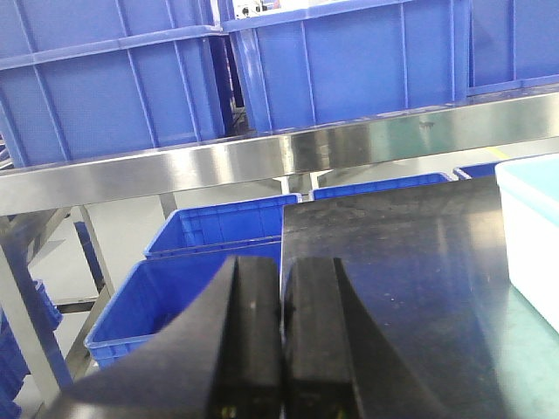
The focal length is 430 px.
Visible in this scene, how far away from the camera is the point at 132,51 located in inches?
23.58

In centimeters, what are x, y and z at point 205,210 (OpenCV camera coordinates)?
(-21.0, 7.2, 142.0)

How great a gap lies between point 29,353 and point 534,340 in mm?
701

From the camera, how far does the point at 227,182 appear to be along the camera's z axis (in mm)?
601

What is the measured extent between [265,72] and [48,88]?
306mm

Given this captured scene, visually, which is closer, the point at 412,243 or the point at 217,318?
the point at 217,318

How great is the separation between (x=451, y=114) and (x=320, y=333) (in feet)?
1.819

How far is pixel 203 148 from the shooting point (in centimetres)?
59.0

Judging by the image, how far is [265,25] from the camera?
589 mm

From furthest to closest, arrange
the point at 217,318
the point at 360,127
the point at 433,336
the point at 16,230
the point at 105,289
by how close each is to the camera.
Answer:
the point at 105,289, the point at 16,230, the point at 360,127, the point at 433,336, the point at 217,318

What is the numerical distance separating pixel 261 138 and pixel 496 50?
439mm

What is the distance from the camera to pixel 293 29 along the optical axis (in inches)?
23.51

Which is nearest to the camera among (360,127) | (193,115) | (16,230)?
(360,127)

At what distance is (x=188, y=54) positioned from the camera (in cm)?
60.4

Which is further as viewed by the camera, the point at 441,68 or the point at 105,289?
the point at 105,289

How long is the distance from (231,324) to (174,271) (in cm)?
102.9

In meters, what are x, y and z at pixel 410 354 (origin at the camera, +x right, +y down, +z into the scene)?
(0.101, 0.120, 0.313)

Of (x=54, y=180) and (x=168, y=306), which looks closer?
(x=54, y=180)

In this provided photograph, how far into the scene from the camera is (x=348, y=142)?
1.918 feet

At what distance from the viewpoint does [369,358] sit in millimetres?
77

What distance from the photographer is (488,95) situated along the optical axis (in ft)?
2.190

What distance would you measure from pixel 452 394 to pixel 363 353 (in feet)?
0.800

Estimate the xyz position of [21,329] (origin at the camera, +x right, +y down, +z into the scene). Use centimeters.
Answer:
(-38.4, 21.8, 67.3)
